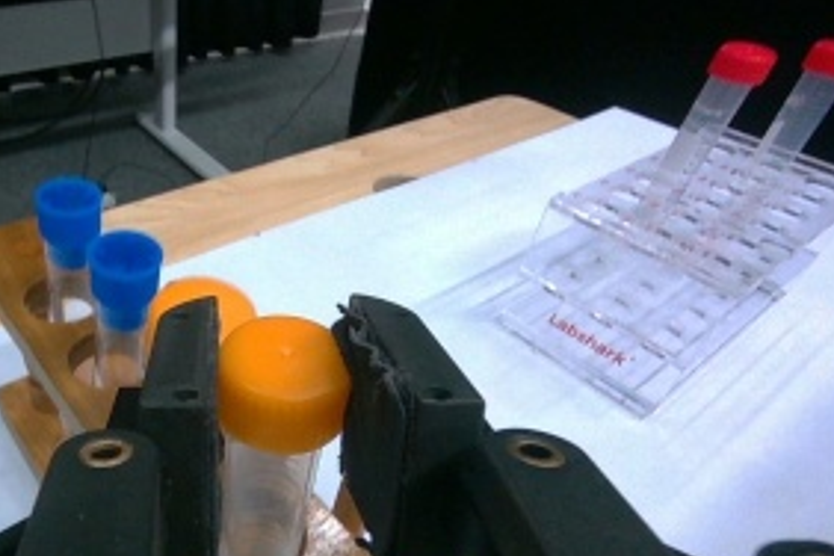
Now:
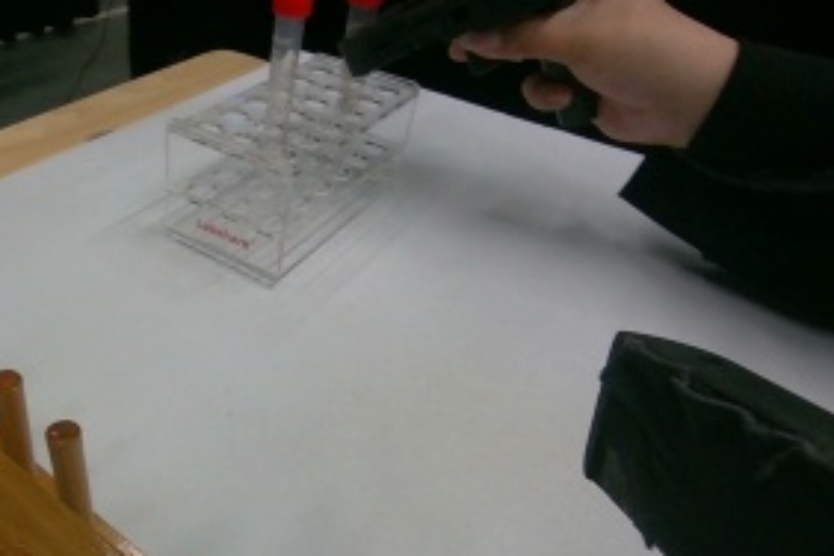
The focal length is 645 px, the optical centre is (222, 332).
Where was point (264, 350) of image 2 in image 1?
[650, 509]
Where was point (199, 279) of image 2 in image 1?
[546, 388]
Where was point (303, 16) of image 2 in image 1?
[751, 83]
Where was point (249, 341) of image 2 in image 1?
[628, 492]
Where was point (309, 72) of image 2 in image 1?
[708, 150]
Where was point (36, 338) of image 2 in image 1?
hidden
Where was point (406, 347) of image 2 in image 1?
out of view
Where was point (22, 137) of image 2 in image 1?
[304, 171]
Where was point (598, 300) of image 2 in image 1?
out of view
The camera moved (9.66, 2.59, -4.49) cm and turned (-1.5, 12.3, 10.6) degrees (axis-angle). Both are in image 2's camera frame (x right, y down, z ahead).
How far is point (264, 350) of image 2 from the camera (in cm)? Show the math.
Same point in image 1: (650, 509)
Lens distortion: small
Corrected for the turn = (650, 509) rotated by (1.5, -12.3, -10.6) degrees = (492, 412)
Parallax in x = 492 - 264 = 228 px
Pixels from centre = 492 - 222 = 270 px
Depth = (focal length · move right - pixels from centre · move ahead) / parallax = (645 · 9.66 - 270 · (-4.49)) / 228 = (6230.7 - (-1212.3)) / 228 = 7443 / 228 = 32.6 cm
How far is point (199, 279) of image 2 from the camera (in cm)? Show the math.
Same point in image 1: (546, 388)
Lens distortion: small
Corrected for the turn = (546, 388) rotated by (1.5, -12.3, -10.6) degrees = (391, 324)
Parallax in x = 391 - 199 = 192 px
Pixels from centre = 391 - 222 = 169 px
Depth = (focal length · move right - pixels from centre · move ahead) / parallax = (645 · 9.66 - 169 · (-4.49)) / 192 = (6230.7 - (-758.81)) / 192 = 6989.51 / 192 = 36.4 cm
